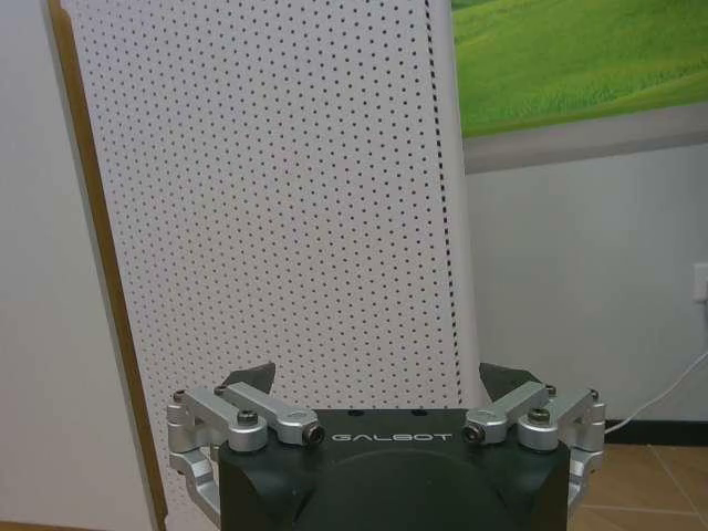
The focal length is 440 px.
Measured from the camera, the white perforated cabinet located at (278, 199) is 0.606 meters away.
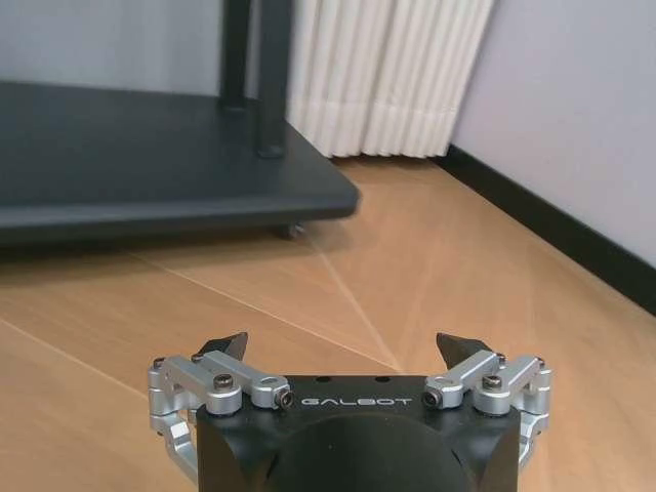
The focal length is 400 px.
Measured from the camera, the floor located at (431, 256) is 0.594 meters away.
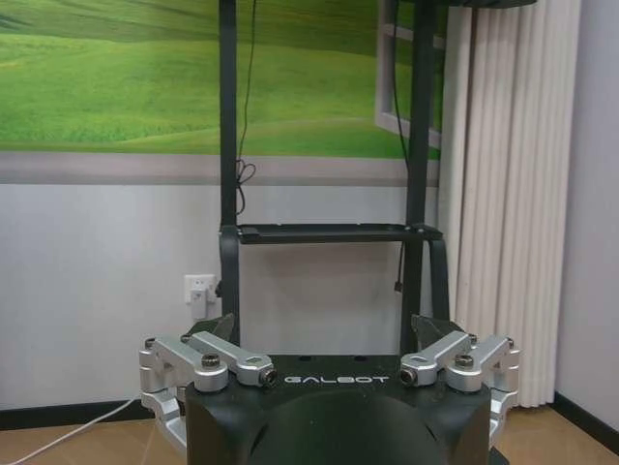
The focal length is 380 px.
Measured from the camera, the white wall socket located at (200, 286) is 1.090 meters away.
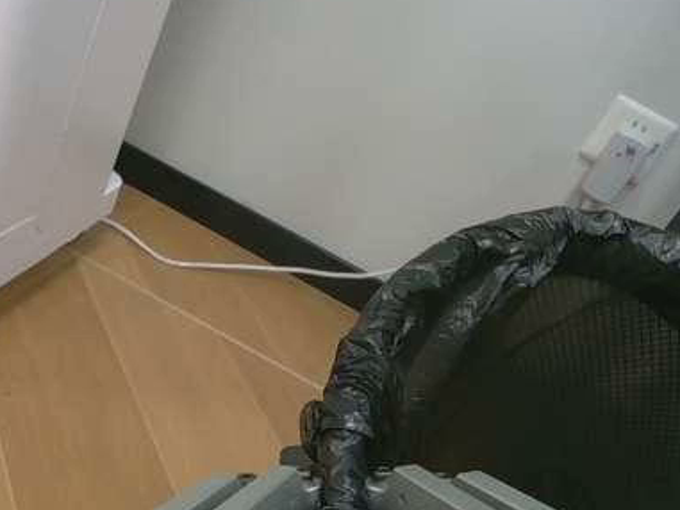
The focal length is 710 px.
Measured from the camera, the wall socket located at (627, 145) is 0.888 meters away.
